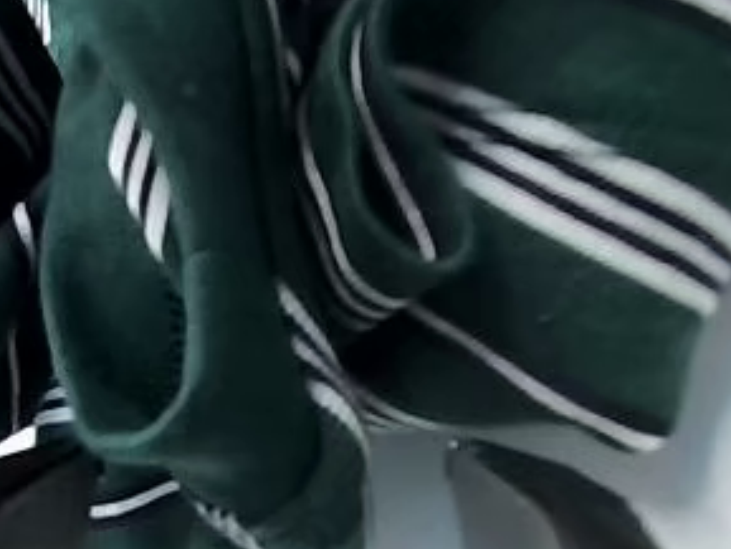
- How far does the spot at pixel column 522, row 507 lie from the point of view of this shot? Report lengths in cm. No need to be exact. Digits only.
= 8
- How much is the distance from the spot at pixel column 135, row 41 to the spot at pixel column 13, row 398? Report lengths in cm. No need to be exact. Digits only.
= 5
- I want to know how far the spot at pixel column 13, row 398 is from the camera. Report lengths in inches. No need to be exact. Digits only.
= 4
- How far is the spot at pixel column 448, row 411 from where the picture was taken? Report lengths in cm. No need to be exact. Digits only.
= 10
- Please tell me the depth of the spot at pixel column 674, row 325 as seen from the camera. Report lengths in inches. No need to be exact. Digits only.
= 4
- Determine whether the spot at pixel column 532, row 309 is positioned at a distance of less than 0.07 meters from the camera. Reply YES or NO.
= NO.
